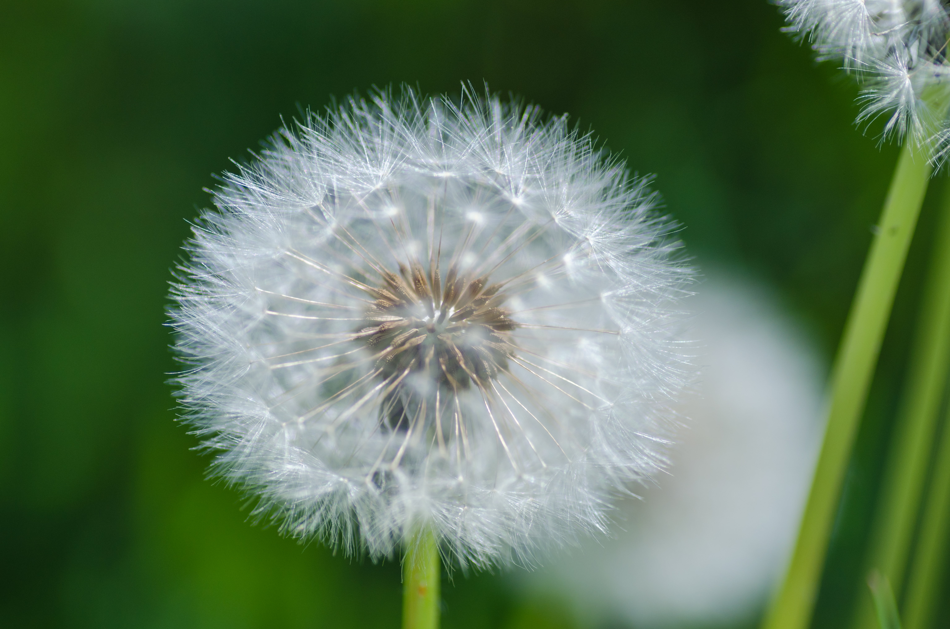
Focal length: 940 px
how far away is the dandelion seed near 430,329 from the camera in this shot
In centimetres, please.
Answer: 7.9
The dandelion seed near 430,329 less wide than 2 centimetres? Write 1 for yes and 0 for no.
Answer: 0
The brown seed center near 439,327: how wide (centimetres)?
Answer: 1.3
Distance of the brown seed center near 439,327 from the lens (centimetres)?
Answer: 8.0
